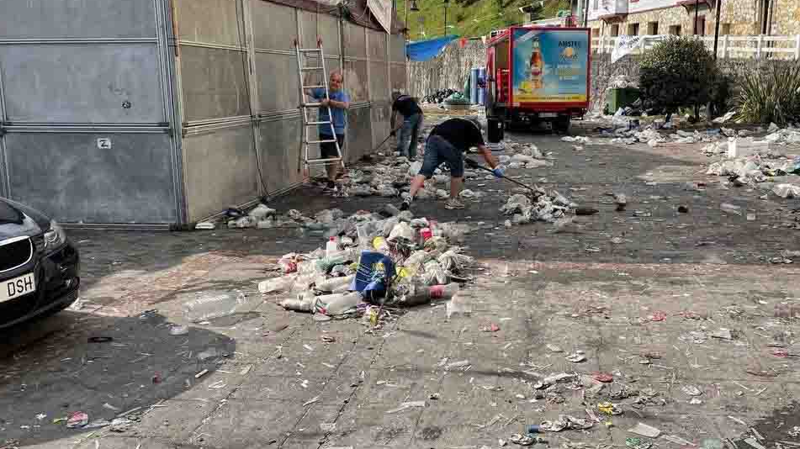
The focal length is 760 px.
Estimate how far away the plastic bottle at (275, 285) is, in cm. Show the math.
Edge pixels: (257, 288), (293, 281)
True span ≈ 29.7 cm
Span in the image = √((293 − 257)² + (288 − 281)²) = 37 px
Distance from the camera = focal length × true span / span in the image = 760 × 29.7 / 37 = 610.1 cm
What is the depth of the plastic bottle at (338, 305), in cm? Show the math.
Edge pixels: (314, 306), (362, 302)
True span ≈ 35.0 cm
Span in the image = √((362 − 314)² + (306 − 302)²) = 48 px
Distance from the camera = focal length × true span / span in the image = 760 × 35.0 / 48 = 554.2 cm
